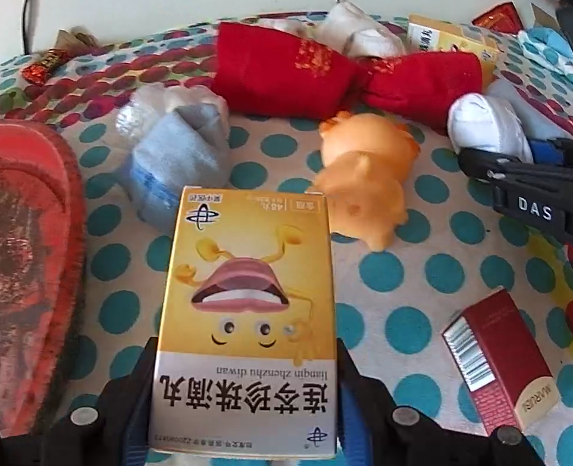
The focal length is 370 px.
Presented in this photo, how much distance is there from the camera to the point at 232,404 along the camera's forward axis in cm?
8.6

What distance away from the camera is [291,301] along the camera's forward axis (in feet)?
0.336

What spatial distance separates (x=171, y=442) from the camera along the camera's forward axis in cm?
7.9

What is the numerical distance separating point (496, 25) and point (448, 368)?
48.7cm

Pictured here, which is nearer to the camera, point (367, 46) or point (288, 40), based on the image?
point (288, 40)

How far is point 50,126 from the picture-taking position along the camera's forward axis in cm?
26.5

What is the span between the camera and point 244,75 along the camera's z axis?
23.4cm

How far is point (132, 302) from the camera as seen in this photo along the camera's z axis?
17.1 cm

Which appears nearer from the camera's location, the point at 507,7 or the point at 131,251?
the point at 131,251

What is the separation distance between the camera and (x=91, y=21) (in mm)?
333

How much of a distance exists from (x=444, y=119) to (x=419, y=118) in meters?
0.019

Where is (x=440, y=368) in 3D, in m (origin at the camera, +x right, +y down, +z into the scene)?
(0.074, 0.062, 0.153)

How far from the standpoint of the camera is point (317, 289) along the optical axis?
10.5 centimetres

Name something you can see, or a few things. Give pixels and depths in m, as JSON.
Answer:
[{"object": "white sock", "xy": [487, 127], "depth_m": 0.200}, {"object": "yellow medicine box", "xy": [247, 311], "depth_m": 0.099}, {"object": "grey sock roll", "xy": [179, 152], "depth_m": 0.178}, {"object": "dark red box", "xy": [501, 366], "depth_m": 0.125}, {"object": "orange toy pig", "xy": [363, 182], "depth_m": 0.160}]

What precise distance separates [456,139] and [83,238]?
0.230 metres

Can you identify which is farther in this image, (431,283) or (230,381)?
(431,283)

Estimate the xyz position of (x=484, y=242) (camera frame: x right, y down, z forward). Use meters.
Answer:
(0.118, 0.005, 0.195)

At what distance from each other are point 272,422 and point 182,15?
423 mm
